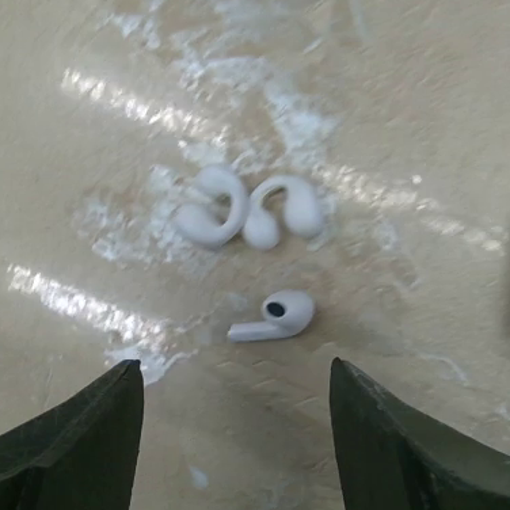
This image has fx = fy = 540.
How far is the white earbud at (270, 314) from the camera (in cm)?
19.3
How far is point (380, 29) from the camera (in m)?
0.172
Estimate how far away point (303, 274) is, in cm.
18.4
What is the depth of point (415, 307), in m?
0.179
